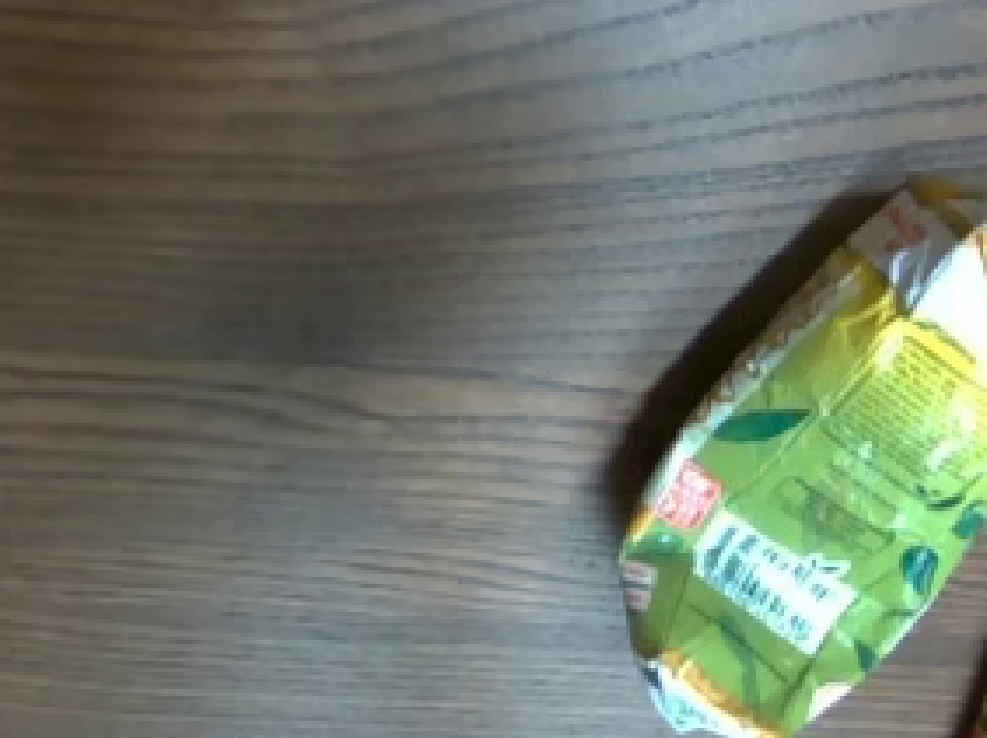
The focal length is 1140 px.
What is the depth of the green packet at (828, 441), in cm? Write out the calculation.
Actual span ≈ 6.5 cm
Opposite edges: (732, 369), (967, 545)
Apparent span = √((967 − 732)² + (545 − 369)²) = 294 px
Distance = focal length × actual span ÷ apparent span = 1140 × 6.5 ÷ 294 = 25.2 cm
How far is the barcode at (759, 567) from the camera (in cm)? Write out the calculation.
Actual span ≈ 3.5 cm
Opposite edges: (712, 534), (836, 620)
Apparent span = √((836 − 712)² + (620 − 534)²) = 151 px
Distance = focal length × actual span ÷ apparent span = 1140 × 3.5 ÷ 151 = 26.4 cm
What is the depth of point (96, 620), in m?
0.31
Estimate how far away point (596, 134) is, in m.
0.27
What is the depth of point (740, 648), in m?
0.26
